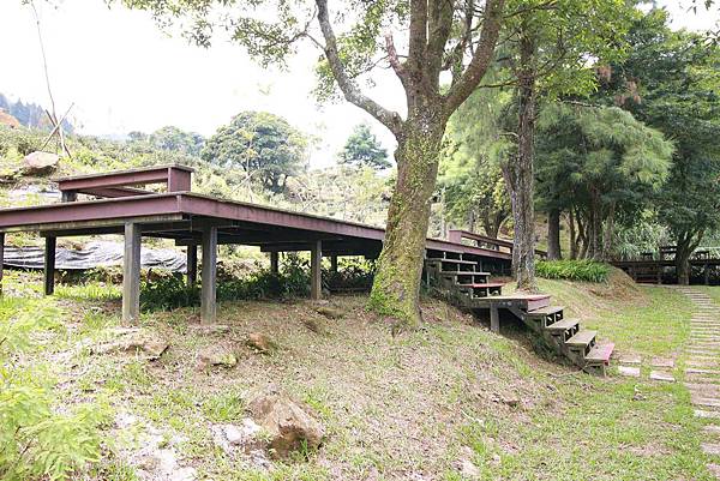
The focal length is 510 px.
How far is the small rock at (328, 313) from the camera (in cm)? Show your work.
Endpoints: (315, 310), (343, 315)
Actual span ≈ 33.6 cm
Apparent span = √((343 − 315)² + (315 − 310)²) = 28 px
Distance from the camera = focal length × actual span ÷ apparent span = 510 × 33.6 ÷ 28 = 612.0 cm
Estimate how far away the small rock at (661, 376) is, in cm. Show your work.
Endpoints: (649, 375), (674, 378)
Actual span ≈ 32.3 cm
Apparent span = √((674 − 649)² + (378 − 375)²) = 25 px
Distance from the camera = focal length × actual span ÷ apparent span = 510 × 32.3 ÷ 25 = 658.9 cm
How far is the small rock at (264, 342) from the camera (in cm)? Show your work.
Endpoints: (248, 335), (277, 349)
Actual span ≈ 27.5 cm
Apparent span = √((277 − 248)² + (349 − 335)²) = 32 px
Distance from the camera = focal length × actual span ÷ apparent span = 510 × 27.5 ÷ 32 = 438.3 cm
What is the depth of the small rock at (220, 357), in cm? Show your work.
Endpoints: (198, 354), (238, 357)
Actual span ≈ 30.7 cm
Apparent span = √((238 − 198)² + (357 − 354)²) = 40 px
Distance from the camera = focal length × actual span ÷ apparent span = 510 × 30.7 ÷ 40 = 391.4 cm
